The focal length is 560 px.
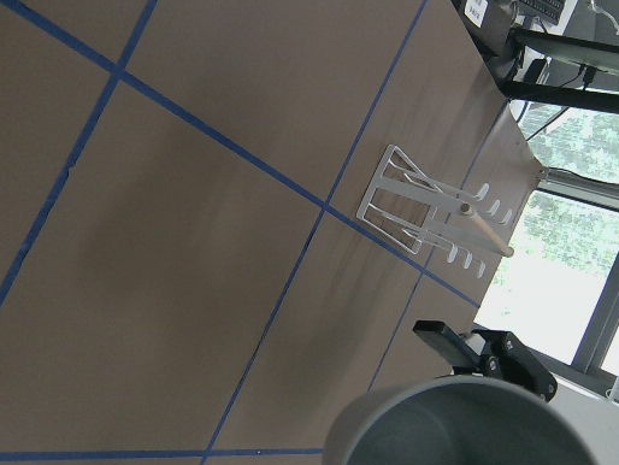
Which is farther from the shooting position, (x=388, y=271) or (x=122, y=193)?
(x=388, y=271)

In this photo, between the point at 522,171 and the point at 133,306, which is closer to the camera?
the point at 133,306

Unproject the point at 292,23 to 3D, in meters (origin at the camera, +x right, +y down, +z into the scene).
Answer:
(-0.021, -0.251, 0.666)

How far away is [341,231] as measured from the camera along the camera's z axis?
0.886m

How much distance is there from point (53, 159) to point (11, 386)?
228mm

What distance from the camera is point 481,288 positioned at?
143.5cm

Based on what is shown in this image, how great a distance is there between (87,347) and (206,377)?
0.661 feet

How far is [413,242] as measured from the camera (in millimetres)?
1081

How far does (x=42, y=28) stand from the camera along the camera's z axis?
457 millimetres

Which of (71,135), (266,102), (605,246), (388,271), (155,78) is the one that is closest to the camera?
(71,135)

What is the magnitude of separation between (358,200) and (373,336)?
12.39 inches

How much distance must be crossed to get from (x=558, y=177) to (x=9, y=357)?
1328 millimetres

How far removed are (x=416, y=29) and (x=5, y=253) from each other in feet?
2.170

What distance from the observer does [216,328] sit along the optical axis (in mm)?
738

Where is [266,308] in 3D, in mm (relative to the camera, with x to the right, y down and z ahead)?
(-62, 110, 807)

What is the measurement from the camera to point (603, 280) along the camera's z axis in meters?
2.649

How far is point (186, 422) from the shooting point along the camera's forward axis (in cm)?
75.4

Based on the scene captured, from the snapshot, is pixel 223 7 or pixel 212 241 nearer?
pixel 223 7

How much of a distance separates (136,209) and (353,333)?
54.7 centimetres

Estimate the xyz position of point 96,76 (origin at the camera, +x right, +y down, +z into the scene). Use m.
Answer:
(-0.196, -0.144, 0.506)

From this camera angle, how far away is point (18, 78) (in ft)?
1.495

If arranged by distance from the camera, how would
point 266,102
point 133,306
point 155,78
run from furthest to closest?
point 266,102, point 133,306, point 155,78

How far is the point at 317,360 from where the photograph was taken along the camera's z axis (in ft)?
3.141
